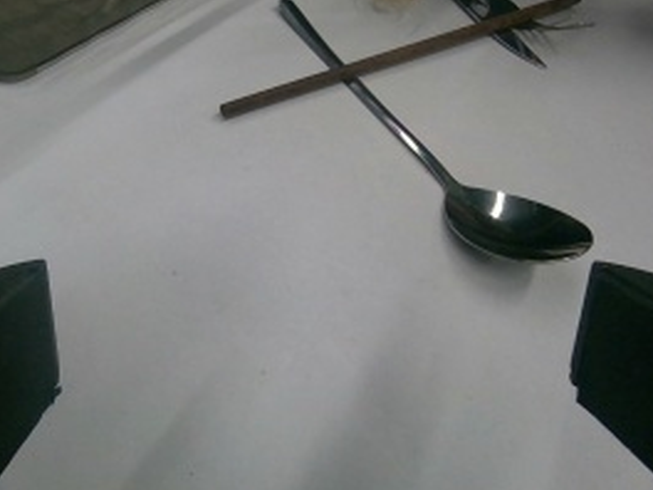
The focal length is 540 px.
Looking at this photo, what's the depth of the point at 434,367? 6.2 in
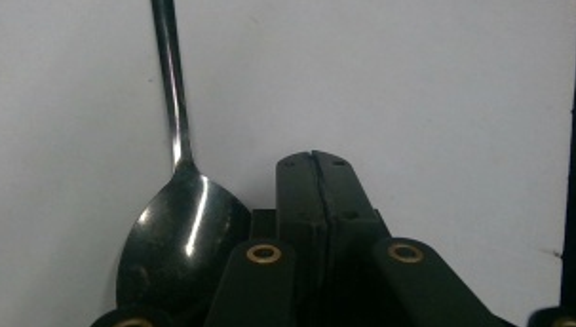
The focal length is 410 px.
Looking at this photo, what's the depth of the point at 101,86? 4.9 in
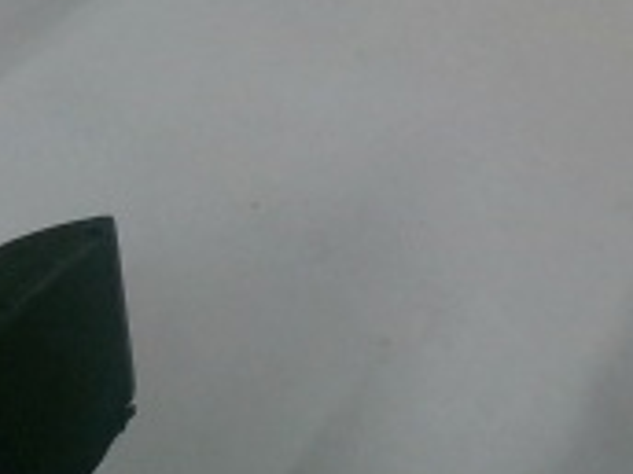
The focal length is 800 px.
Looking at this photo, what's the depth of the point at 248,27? 7.8 in
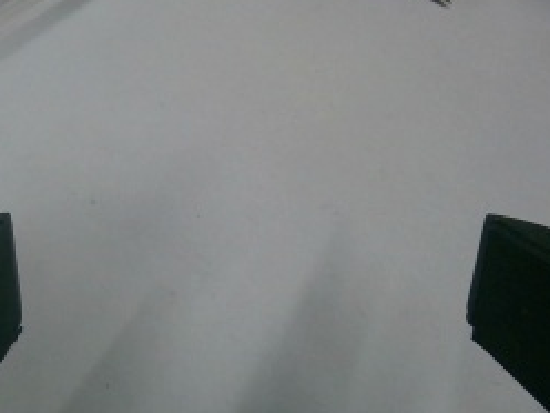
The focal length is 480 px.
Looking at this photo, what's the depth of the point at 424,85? 9.0 in
